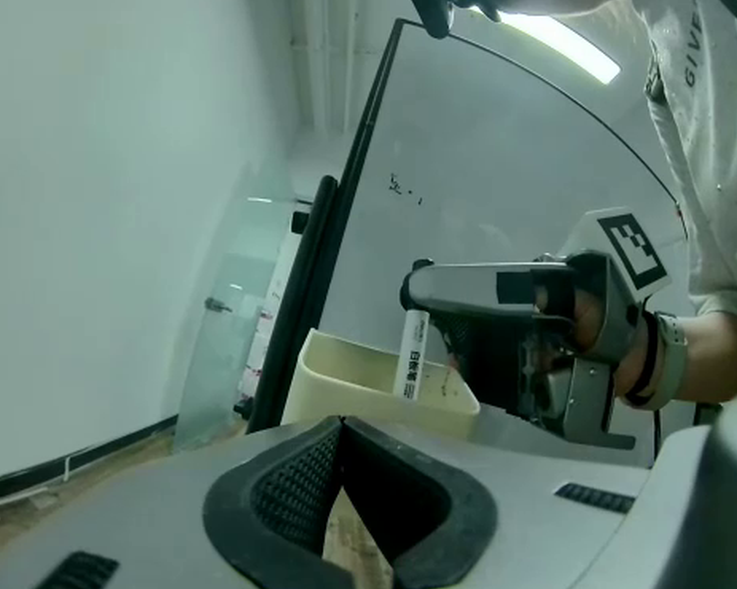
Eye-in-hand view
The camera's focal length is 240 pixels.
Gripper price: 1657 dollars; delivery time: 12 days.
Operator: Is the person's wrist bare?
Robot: No, it has bands on it.
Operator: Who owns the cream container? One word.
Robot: Unknown
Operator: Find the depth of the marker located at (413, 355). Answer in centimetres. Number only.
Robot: 15.2
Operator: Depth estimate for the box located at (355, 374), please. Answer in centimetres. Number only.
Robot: 17.7
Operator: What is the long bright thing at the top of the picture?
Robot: A ceiling light.
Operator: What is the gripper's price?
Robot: 1657 dollars
